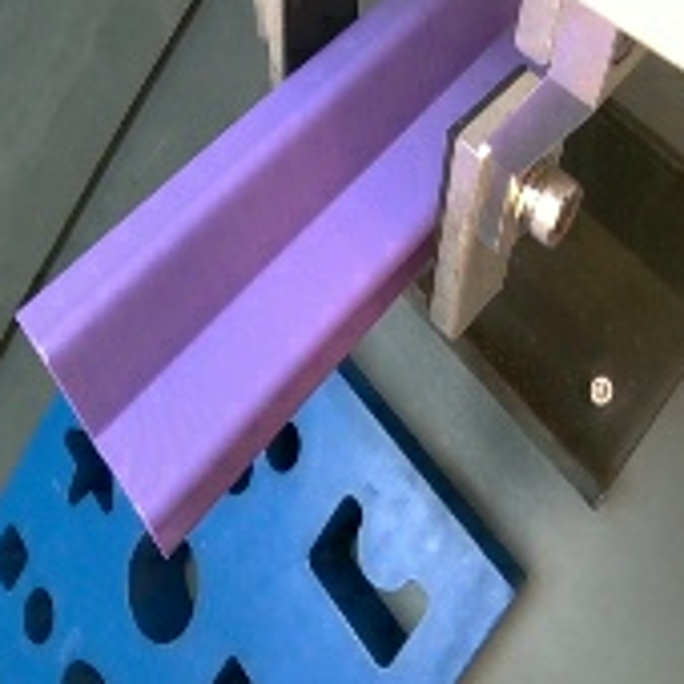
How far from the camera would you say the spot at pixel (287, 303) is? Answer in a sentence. Looking through the camera, the spot at pixel (287, 303) is about 5.1 in away.
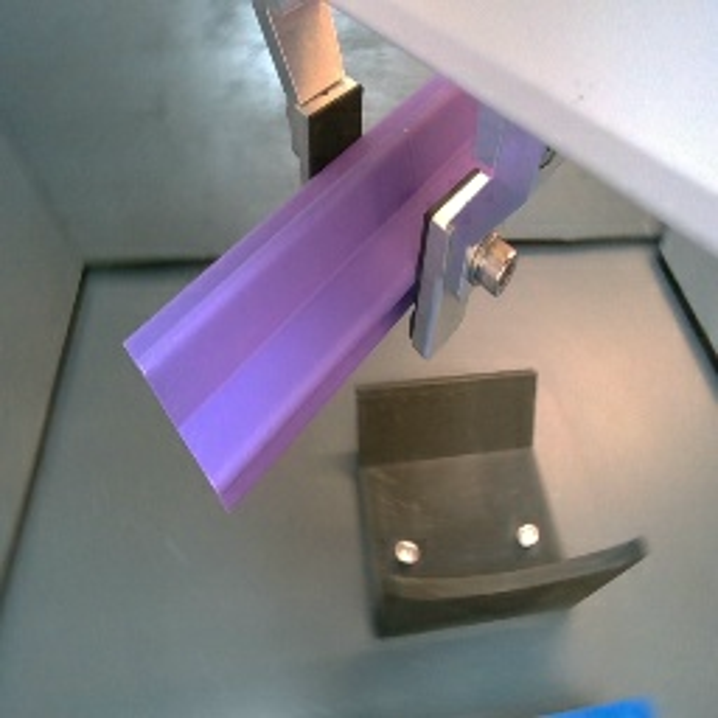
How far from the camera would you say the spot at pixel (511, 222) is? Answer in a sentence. Looking through the camera, the spot at pixel (511, 222) is about 15.1 in away.
